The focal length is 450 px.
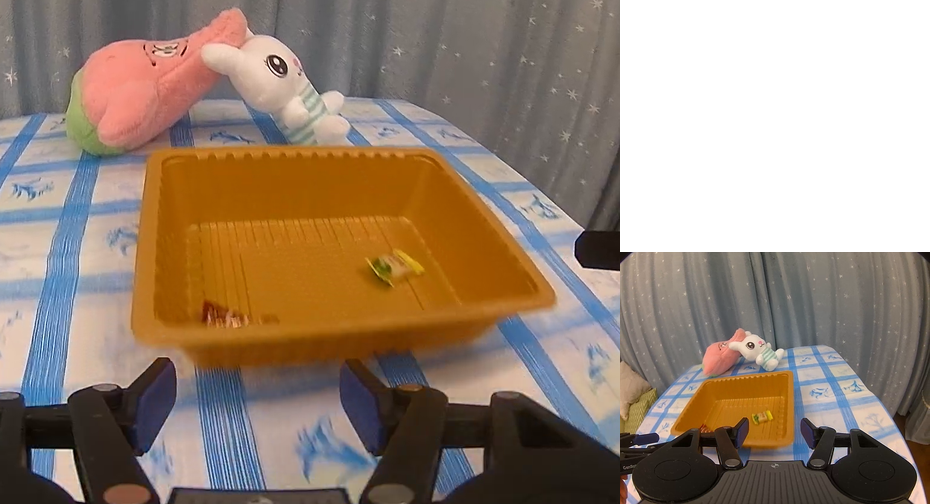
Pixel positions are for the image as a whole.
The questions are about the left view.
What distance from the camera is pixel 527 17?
33.78 inches

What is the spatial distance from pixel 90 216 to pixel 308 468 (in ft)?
0.997

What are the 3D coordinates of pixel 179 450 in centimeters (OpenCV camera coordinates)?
(-7.0, 11.0, 22.4)

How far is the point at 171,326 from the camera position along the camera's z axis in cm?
21.7

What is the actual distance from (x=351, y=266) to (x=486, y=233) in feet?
0.377

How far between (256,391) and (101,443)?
0.663ft

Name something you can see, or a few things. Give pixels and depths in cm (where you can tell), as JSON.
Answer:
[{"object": "yellow-green wrapped candy", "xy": [394, 265], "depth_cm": 36.0}, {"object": "red wrapped candy", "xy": [228, 318]}, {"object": "orange plastic tray", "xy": [481, 213], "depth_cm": 34.8}, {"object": "pink plush", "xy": [145, 94], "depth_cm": 43.5}, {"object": "white bunny plush", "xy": [284, 86], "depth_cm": 47.7}]

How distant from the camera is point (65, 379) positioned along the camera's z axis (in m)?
0.246

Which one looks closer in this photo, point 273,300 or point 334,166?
point 273,300

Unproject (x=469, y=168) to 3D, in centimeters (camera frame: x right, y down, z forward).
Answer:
(21.4, -10.9, 57.0)

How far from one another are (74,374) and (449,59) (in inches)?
33.88

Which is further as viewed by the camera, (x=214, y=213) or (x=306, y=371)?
(x=214, y=213)

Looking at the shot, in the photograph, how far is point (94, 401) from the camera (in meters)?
0.086

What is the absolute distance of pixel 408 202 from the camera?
429 millimetres

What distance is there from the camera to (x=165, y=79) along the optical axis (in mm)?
462

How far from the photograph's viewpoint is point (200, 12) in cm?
59.4

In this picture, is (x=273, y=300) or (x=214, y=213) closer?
(x=273, y=300)

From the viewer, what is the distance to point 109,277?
0.326 meters
